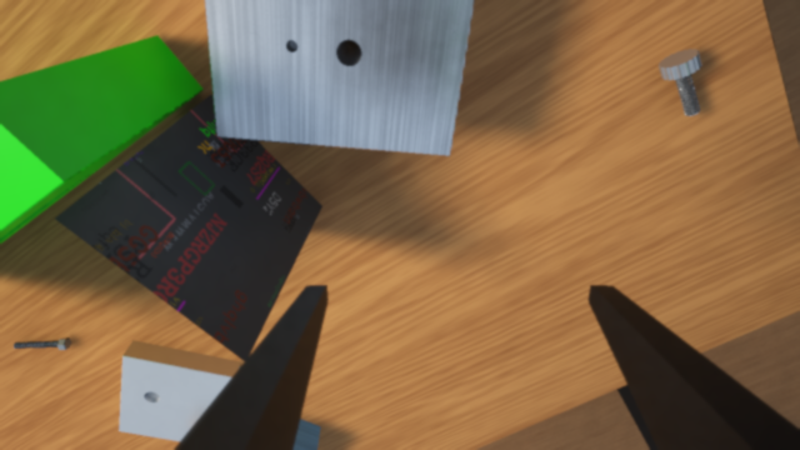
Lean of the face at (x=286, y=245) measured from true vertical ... 12°
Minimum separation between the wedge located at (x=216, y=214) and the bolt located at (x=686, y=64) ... 8 inches
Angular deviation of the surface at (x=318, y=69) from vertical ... 90°
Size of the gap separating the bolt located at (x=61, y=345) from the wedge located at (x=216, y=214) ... 7 inches
